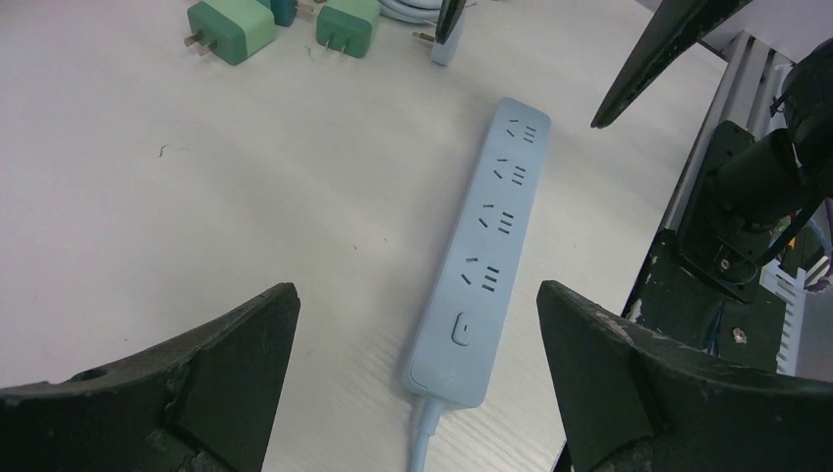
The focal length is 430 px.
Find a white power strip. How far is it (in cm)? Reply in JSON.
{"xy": [449, 364], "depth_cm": 22.4}
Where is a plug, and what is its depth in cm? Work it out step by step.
Position in the image: (233, 24)
Endpoints: (192, 32), (275, 32)
Size in pixels = 275 - 192 = 83 px
Physical size ≈ 5.7 cm
Distance = focal length * physical size / size in pixels = 430 * 5.7 / 83 = 29.5 cm
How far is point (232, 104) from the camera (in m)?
0.296
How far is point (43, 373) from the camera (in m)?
0.201
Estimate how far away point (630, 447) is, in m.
0.084
